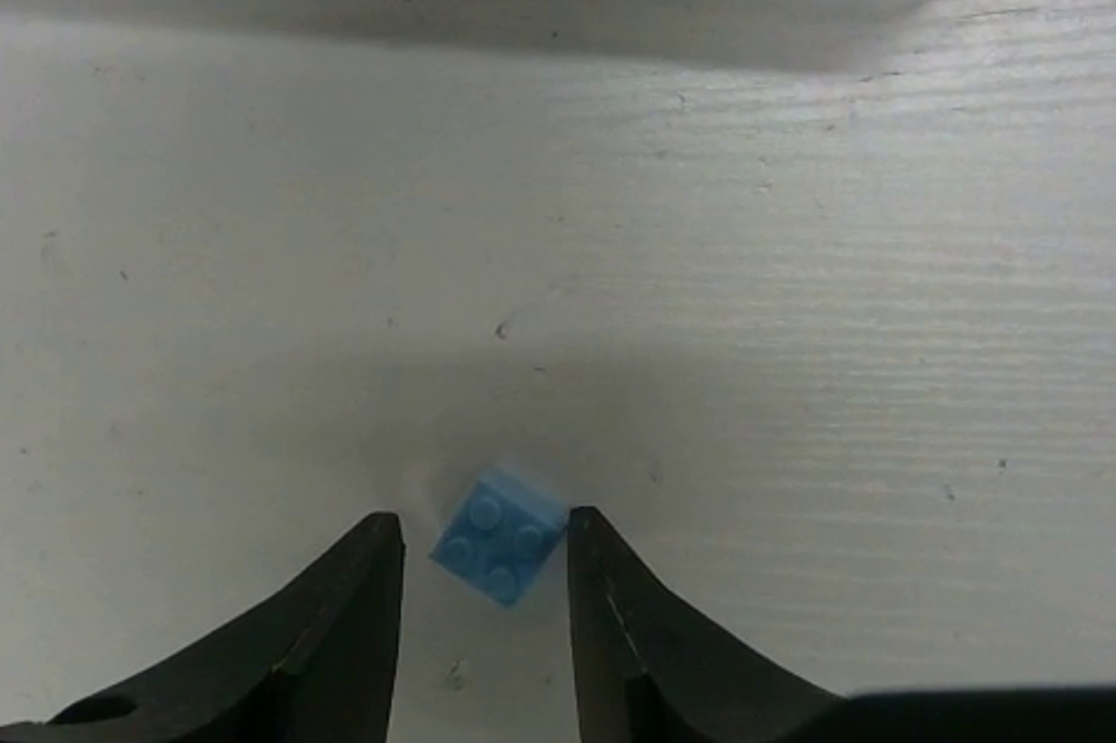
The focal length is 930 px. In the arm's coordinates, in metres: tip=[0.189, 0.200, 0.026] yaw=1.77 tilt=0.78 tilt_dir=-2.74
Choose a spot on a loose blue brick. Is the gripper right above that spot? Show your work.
Loose blue brick: at (502, 535)
Spot straight below the gripper: (483, 529)
Error right in the image ≈ 0.003 m
Error up in the image ≈ -0.001 m
Image right, in the arm's axes = (cos(yaw), sin(yaw)) = (cos(1.77), sin(1.77)) = (-0.198, 0.980)
Image up, in the arm's axes = (-sin(yaw), cos(yaw)) = (-0.980, -0.198)
Move = error right · image right + error up · image up = 0.003 · (-0.198, 0.980) + (-0.001) · (-0.980, -0.198) = (0.000, 0.003) m
New position = tip + move = (0.189, 0.200) + (0.000, 0.003) = (0.189, 0.203) m
Length of the move = √(0.000² + 0.003²) = 0.003 m
Lined up (within 0.02 m)? 0.003 < 0.02, so yes
